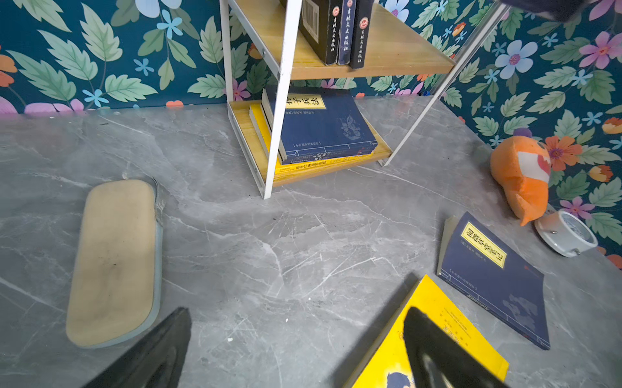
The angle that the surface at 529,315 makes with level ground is 2 degrees.
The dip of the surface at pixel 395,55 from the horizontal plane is 1 degree.
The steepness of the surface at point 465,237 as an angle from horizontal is 23 degrees.
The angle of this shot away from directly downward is 39 degrees.
